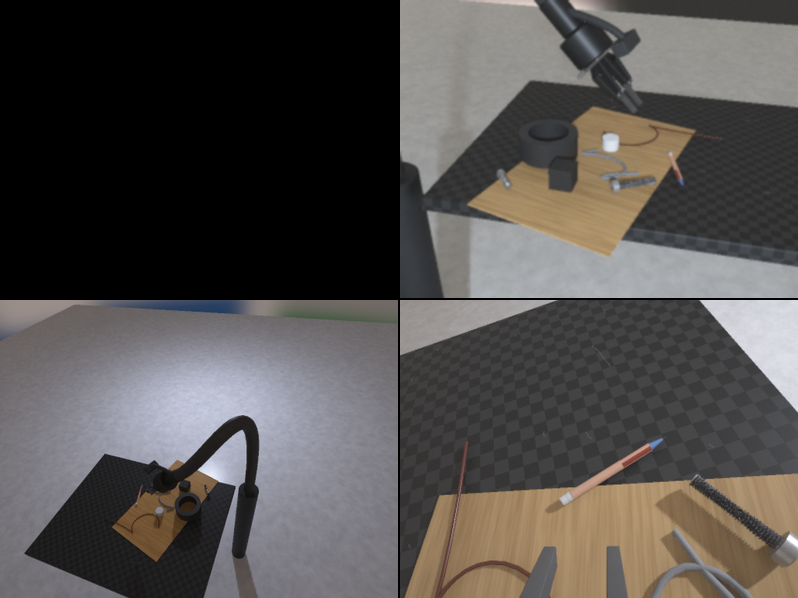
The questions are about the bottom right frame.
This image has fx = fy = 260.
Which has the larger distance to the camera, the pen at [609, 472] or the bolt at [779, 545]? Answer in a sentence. Of the pair the pen at [609, 472] and the bolt at [779, 545], the one farther out is the pen.
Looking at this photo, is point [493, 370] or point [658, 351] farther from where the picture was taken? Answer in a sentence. Given point [493, 370] and point [658, 351], the farther one from the lens is point [493, 370].
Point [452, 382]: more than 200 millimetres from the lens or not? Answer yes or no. Yes.
